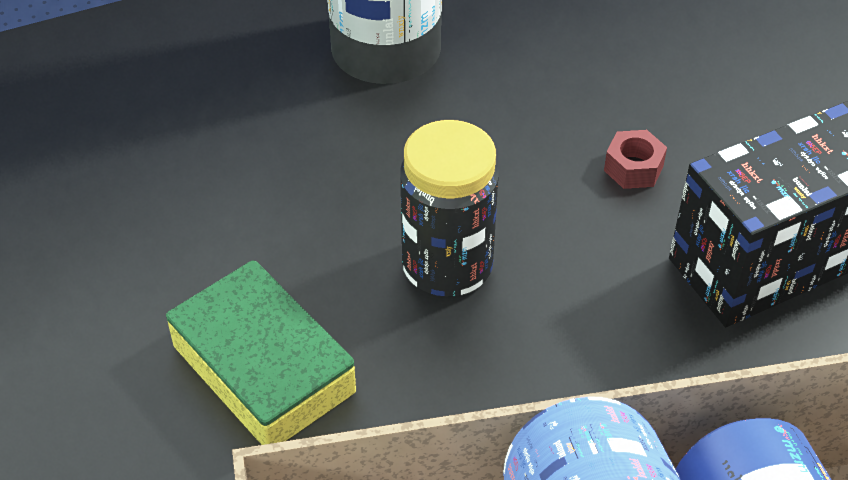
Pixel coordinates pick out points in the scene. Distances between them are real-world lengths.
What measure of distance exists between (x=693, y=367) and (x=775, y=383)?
140mm

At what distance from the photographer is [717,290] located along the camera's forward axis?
86.9 centimetres

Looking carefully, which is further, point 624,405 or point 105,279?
point 105,279

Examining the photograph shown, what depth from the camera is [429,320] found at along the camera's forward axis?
88.3 centimetres

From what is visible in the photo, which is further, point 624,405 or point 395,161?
point 395,161

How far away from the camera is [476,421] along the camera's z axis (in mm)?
693

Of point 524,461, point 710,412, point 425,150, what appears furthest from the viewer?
point 425,150

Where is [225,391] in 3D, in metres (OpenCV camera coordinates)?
(-0.123, 0.094, 0.821)

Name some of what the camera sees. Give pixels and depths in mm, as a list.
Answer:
- sponge (262, 353): 823 mm

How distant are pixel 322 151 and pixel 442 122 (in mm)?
167

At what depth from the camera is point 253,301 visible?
849 millimetres

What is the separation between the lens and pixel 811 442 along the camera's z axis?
2.552 ft

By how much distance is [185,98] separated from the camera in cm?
102.1

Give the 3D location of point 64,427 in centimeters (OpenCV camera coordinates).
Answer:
(-22.5, 11.7, 82.9)

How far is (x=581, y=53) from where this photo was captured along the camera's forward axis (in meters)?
1.054

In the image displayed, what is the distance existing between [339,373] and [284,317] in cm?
5.6

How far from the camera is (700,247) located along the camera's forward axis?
2.853 feet

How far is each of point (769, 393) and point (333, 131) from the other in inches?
16.14
